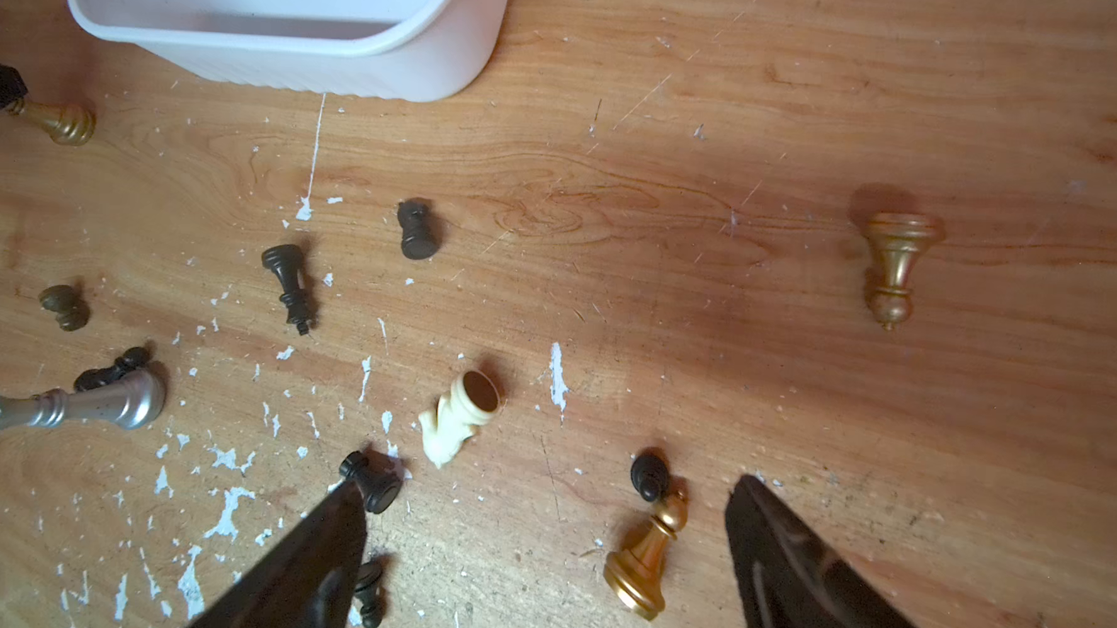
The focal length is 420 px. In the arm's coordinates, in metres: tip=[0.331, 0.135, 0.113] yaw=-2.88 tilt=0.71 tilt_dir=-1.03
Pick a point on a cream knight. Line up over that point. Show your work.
Cream knight: pixel (458, 419)
Where the gripper would land: (604, 431)
Offset right in the image ≈ -0.063 m
Offset up in the image ≈ 0.005 m
Image right, in the arm's axes = (cos(yaw), sin(yaw)) = (cos(-2.88), sin(-2.88)) = (-0.966, -0.259)
Image up, in the arm's axes = (-sin(yaw), cos(yaw)) = (0.259, -0.966)
Move = offset right × image right + offset up × image up = -0.063 × (-0.966, -0.259) + 0.005 × (0.259, -0.966) = (0.062, 0.011) m
Goal = tip + move = (0.331, 0.135) + (0.062, 0.011) = (0.393, 0.146) m
Length of the move = √(0.062² + 0.011²) = 0.063 m
Lined up before the move (within 0.02 m)? 0.063 ≥ 0.02, so no
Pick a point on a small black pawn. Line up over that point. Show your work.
Small black pawn: pixel (648, 475)
Where the gripper would land: (604, 431)
Offset right in the image ≈ 0.019 m
Offset up in the image ≈ -0.014 m
Image right, in the arm's axes = (cos(yaw), sin(yaw)) = (cos(-2.88), sin(-2.88)) = (-0.966, -0.259)
Image up, in the arm's axes = (-sin(yaw), cos(yaw)) = (0.259, -0.966)
Move = offset right × image right + offset up × image up = 0.019 × (-0.966, -0.259) + (-0.014) × (0.259, -0.966) = (-0.022, 0.009) m
Goal = tip + move = (0.331, 0.135) + (-0.022, 0.009) = (0.309, 0.144) m
Length of the move = √((-0.022)² + 0.009²) = 0.024 m
Lined up before the move (within 0.02 m)? 0.024 ≥ 0.02, so no
